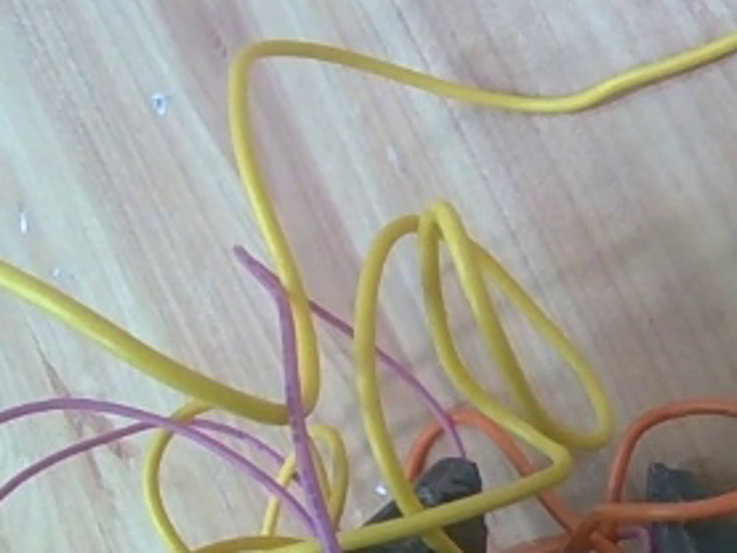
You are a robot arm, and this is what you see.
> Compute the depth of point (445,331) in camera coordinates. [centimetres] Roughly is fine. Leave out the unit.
15
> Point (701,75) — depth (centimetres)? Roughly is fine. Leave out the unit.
13
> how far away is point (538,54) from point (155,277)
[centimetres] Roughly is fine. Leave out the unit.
8
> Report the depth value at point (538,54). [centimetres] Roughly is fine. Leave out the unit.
15
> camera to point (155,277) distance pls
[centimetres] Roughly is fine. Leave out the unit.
20
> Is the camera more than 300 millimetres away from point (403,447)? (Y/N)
N
